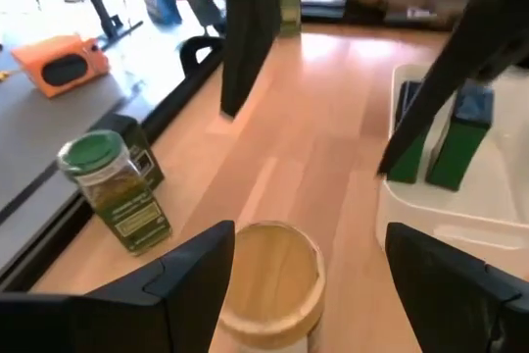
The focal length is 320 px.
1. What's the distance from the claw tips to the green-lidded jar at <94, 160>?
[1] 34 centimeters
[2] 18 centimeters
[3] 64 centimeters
[2] 18 centimeters
